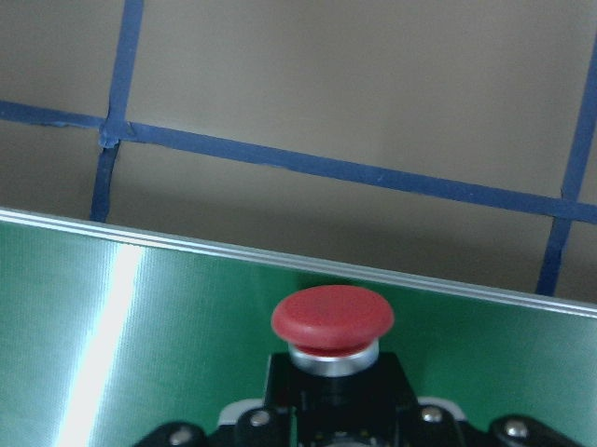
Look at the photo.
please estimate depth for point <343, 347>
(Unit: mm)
138mm.
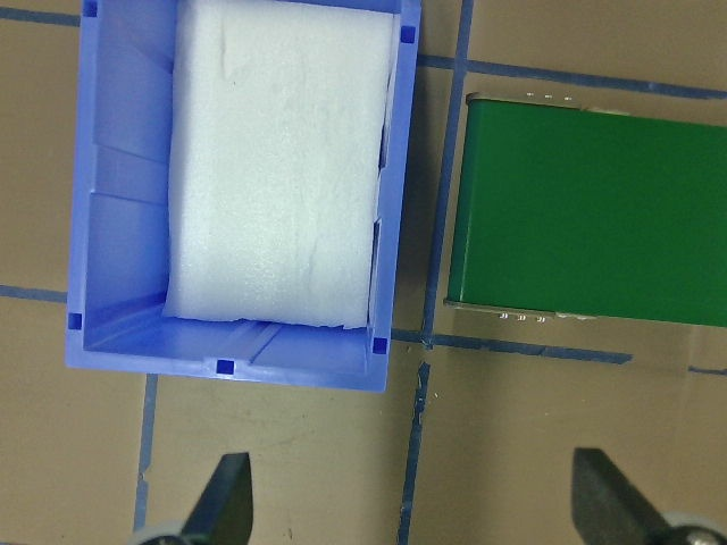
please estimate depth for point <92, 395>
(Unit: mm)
468mm.
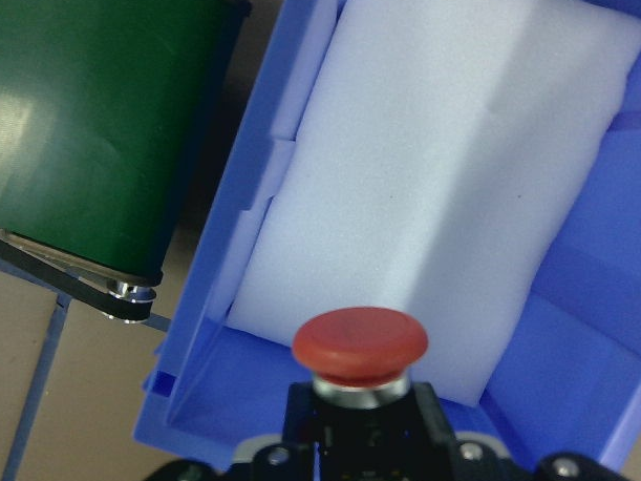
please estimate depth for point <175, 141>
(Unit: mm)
260mm.
